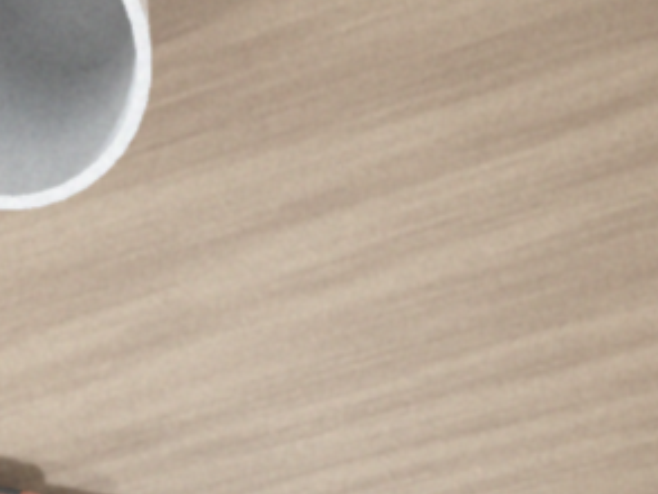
In this image, the depth of the point at column 627, row 355 is roughly 35.7 cm.
The image puts the point at column 192, row 221 at a depth of 32.4 cm.
The point at column 629, row 243 appears at a camera distance of 34.1 cm.
In camera coordinates, the point at column 457, row 70 has a depth of 31.4 cm.
